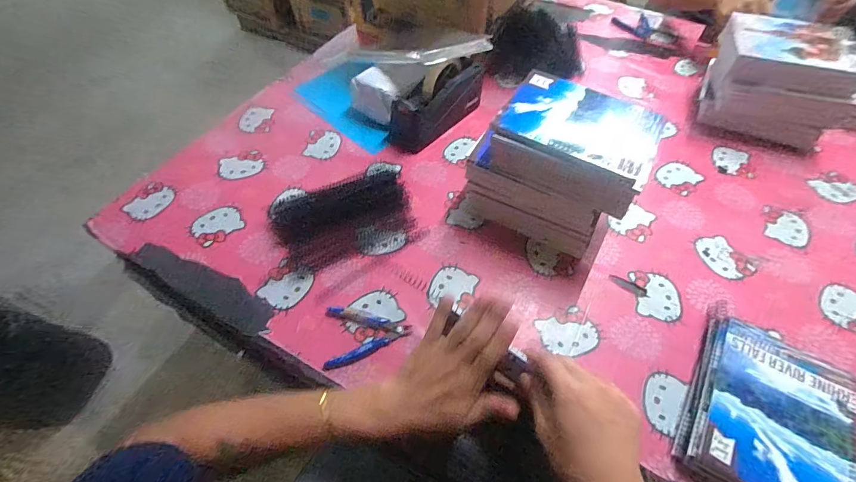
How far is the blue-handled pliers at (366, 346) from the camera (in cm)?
55.2
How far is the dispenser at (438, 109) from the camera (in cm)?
75.8
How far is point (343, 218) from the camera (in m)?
0.658
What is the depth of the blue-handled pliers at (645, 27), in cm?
100.5
